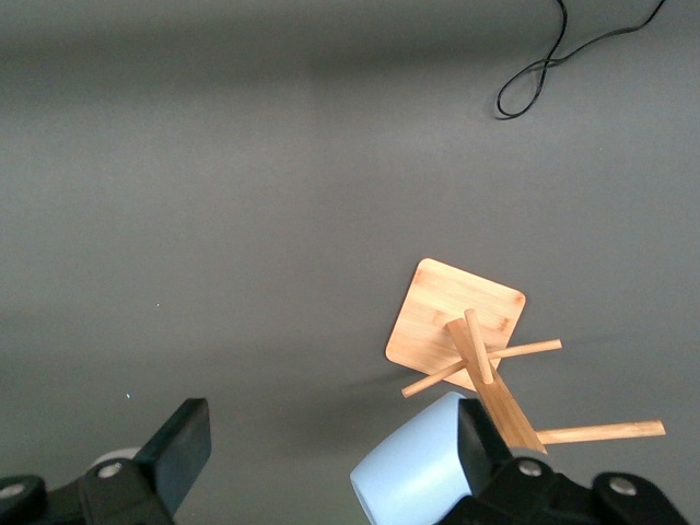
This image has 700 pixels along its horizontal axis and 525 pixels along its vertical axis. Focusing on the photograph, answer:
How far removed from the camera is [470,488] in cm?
13.3

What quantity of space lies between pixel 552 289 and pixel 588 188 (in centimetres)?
14.8

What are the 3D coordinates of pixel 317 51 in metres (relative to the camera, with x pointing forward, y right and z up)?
(0.583, -0.049, 0.294)

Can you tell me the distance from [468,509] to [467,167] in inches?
21.76

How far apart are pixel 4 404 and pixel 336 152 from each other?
67.4cm

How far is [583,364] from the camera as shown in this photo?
0.612m

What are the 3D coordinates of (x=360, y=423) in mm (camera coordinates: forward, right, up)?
(648, 11, -245)

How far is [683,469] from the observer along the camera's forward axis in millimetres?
623

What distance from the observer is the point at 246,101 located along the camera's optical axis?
598 millimetres

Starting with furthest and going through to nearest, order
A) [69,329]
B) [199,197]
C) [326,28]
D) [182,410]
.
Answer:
[69,329]
[199,197]
[326,28]
[182,410]

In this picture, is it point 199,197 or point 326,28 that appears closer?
point 326,28

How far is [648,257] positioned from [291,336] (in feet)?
1.711

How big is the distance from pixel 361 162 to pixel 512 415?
15.31 inches

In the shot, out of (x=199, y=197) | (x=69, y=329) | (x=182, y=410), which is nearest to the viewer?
(x=182, y=410)

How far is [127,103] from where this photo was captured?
610 mm

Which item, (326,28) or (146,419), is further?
(146,419)

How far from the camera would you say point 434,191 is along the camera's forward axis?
59.6cm

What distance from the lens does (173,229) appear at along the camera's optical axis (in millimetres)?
629

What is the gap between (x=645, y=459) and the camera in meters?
0.625

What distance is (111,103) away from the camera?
0.612m

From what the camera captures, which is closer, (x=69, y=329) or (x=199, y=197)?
(x=199, y=197)

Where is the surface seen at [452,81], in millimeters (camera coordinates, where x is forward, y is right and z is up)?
(575, 135, 250)

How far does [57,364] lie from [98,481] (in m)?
0.710
